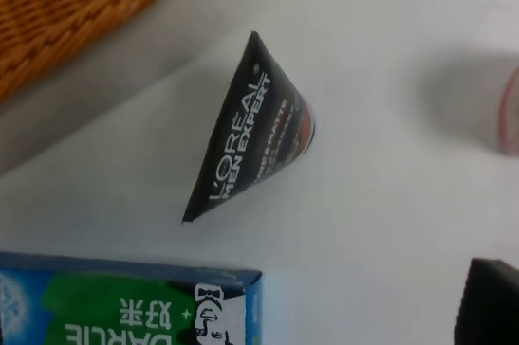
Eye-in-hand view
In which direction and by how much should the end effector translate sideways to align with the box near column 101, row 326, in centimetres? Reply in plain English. The left/right displacement of the box near column 101, row 326 relative to the tool tip is 6.9cm to the left.
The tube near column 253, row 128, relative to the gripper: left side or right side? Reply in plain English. In the photo, the tube near column 253, row 128 is found to the right of the gripper.
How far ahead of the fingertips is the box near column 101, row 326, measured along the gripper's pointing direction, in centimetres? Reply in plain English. The forward offset of the box near column 101, row 326 from the gripper's fingertips along the approach axis is 17.5cm.
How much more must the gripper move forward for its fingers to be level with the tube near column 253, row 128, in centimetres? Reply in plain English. Along the gripper's pointing direction, the tube near column 253, row 128 lies ahead of the fingertips by 12.9cm.
